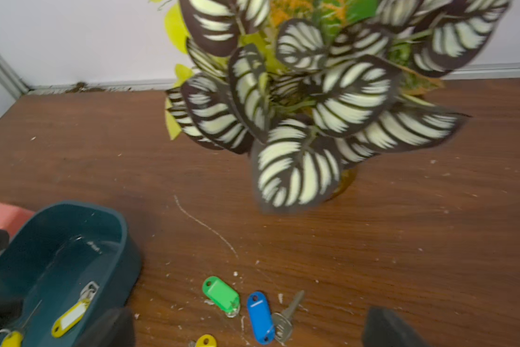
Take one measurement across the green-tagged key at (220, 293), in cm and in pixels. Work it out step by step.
True size ≈ 5.1 cm
Edges: (206, 279), (239, 310)
Apparent size = sqrt((239 - 206)^2 + (310 - 279)^2) = 45 px
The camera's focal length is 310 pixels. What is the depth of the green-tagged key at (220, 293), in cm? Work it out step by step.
Depth = focal length * true size / apparent size = 310 * 5.1 / 45 = 35.1 cm
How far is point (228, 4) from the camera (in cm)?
20.1
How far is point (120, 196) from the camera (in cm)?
50.5
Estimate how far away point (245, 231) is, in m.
0.408
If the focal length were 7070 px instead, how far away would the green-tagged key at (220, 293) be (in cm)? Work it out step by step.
Depth = focal length * true size / apparent size = 7070 * 5.1 / 45 = 801.3 cm
